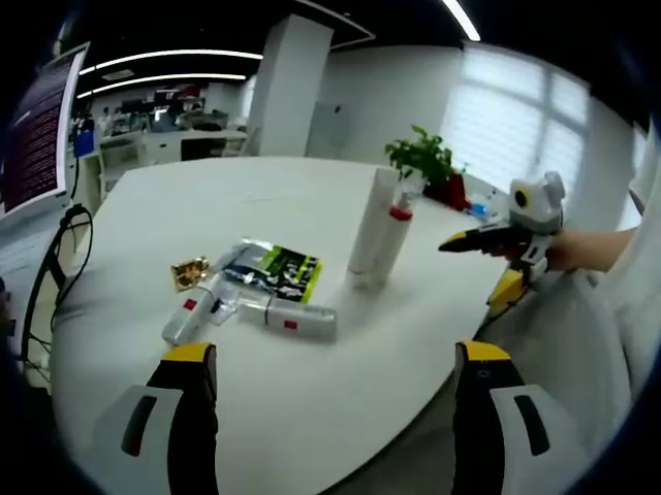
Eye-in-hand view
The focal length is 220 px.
Can you tell me which is farther away, the round white table seen at (341, 402) or the small gold packet seen at (189, 273)?
(A) the round white table (B) the small gold packet
B

Which is nearer to us in this shot, the potted plant seen at (422, 163) or the white pump bottle seen at (391, 238)?
(A) the potted plant (B) the white pump bottle
B

Okay, the white pillar seen at (292, 87) versus the tall white tube seen at (370, 229): which one's closer to the camera?
(A) the tall white tube (B) the white pillar
A

Depth ordering question: the spot at (499, 288) in front of the spot at (463, 87) relative to the camera?
(A) Yes (B) No
A

From where this photo was taken, how far away is the green-and-black sachet seen at (280, 273)?
(A) 33.5cm (B) 47.7cm
A

Tell me if the spot at (243, 102) is farther away than the spot at (373, 216).
(A) Yes (B) No
A

